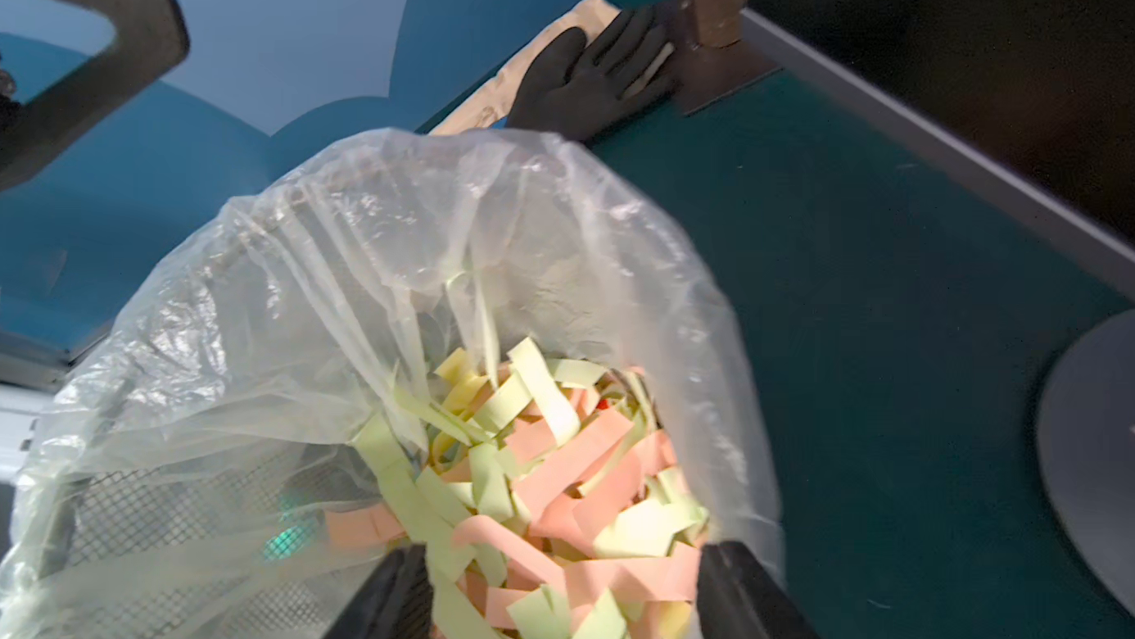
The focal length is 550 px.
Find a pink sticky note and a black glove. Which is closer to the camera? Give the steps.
Pink sticky note: pixel (572, 459), depth ≈ 31.7 cm
Black glove: pixel (572, 101), depth ≈ 53.9 cm
Compare the depths: 31.7 < 53.9
Closer to the camera: pink sticky note
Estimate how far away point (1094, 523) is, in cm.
30.8
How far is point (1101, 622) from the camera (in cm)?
30.0
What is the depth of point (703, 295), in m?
0.15
